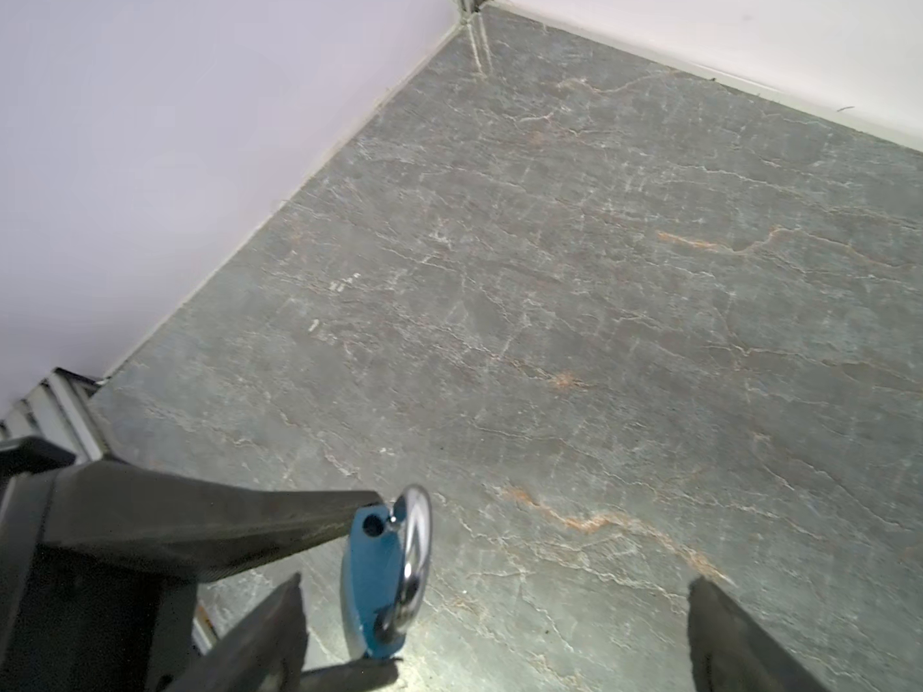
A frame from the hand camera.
**Question:** If the gripper moves 4 cm in the direction it points, is it still short of the larger blue padlock near (385, 565), or not?
A) Yes
B) No
**Answer:** B

**Question:** How far does the larger blue padlock near (385, 565) sit to either side of the jaws?
A) 3.0 cm to the right
B) 3.0 cm to the left
**Answer:** B

